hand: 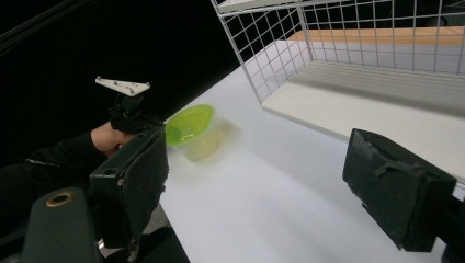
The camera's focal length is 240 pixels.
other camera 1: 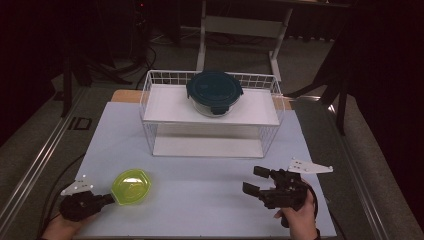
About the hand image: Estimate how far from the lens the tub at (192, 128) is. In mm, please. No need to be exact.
414 mm.
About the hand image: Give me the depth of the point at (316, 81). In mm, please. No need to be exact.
432 mm.
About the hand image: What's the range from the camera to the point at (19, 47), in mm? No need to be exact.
875 mm.
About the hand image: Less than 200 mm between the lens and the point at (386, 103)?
No.
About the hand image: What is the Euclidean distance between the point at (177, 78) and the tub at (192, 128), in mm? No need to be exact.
845 mm.
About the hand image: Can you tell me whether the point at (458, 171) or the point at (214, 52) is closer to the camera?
The point at (458, 171).
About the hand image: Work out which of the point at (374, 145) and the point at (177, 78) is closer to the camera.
The point at (374, 145).
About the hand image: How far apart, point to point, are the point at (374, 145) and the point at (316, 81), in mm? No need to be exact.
378 mm.
